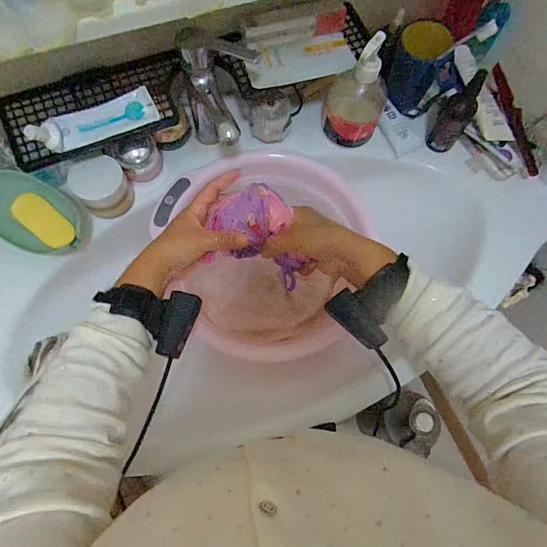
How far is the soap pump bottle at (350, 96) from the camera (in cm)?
51.8
